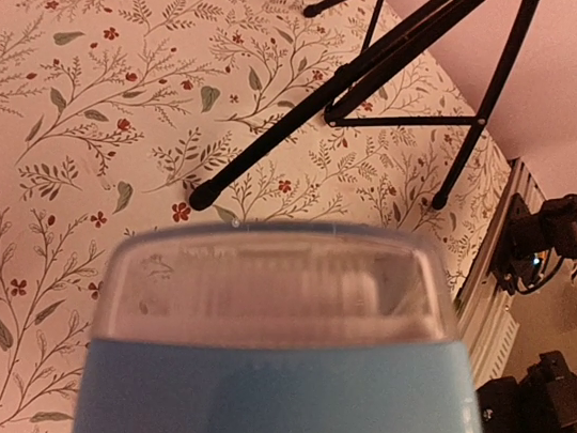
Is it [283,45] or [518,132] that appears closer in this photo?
[283,45]

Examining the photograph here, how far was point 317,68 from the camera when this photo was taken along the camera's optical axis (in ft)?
1.386

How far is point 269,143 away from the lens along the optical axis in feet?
0.839

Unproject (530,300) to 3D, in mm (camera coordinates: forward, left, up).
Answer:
(508, -405, -145)

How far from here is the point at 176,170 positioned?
0.301 m

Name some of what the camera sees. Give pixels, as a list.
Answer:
- metronome [277, 379]

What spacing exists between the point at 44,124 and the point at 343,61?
367mm

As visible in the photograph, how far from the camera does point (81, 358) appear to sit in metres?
0.222

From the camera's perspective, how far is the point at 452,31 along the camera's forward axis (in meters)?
0.565

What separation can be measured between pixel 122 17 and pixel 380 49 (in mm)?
276

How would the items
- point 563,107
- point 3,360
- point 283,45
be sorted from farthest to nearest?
point 563,107 → point 283,45 → point 3,360

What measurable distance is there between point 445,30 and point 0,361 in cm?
42.2

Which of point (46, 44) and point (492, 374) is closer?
point (46, 44)

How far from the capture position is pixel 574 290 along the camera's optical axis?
24.53 inches

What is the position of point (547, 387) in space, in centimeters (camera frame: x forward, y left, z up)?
(13.8, -13.0, -8.7)

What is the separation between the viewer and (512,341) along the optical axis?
0.456m

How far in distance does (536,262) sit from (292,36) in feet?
1.729

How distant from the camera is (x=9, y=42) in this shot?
0.817 ft
